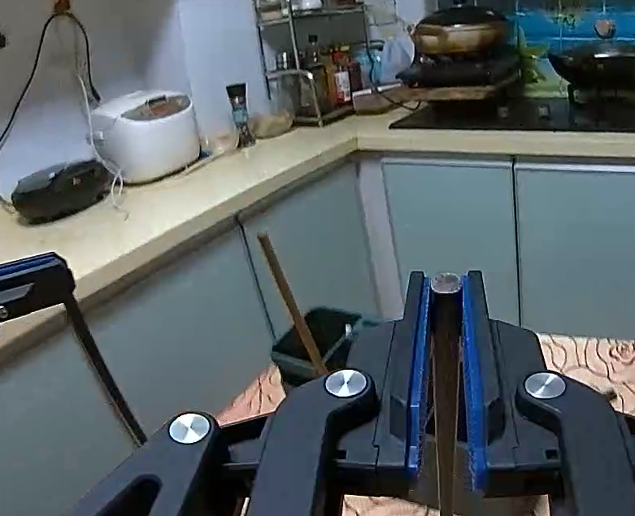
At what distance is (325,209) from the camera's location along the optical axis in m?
1.288

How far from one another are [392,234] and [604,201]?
0.603 m

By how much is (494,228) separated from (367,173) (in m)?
0.384

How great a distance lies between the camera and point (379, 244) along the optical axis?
145.7 centimetres

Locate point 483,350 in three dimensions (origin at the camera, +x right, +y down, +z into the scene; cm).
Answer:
(3.1, 1.8, 9.2)

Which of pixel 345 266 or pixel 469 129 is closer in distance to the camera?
pixel 469 129

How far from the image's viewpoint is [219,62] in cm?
140.3

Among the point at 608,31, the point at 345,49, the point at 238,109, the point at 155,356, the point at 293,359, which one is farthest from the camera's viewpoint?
the point at 345,49

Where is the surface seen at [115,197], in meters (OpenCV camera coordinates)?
(-0.522, -0.131, 1.199)

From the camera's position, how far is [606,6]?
47.23 inches

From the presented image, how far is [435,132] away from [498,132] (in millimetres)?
169

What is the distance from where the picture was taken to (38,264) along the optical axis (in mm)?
208

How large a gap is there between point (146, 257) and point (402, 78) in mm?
874

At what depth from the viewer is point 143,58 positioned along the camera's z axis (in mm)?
1418

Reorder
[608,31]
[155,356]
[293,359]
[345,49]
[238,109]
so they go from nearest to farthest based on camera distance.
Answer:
[293,359] → [155,356] → [608,31] → [238,109] → [345,49]

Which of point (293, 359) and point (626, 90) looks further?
point (626, 90)

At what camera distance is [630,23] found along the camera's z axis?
3.854 ft

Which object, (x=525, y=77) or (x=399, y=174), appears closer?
(x=399, y=174)

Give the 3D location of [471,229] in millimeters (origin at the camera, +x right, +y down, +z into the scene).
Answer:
(393, -70, 1243)

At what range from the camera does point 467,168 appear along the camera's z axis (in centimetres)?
116.6

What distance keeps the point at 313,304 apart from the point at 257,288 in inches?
8.55

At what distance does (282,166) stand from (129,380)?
1.937 ft

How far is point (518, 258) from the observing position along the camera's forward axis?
1.197 m
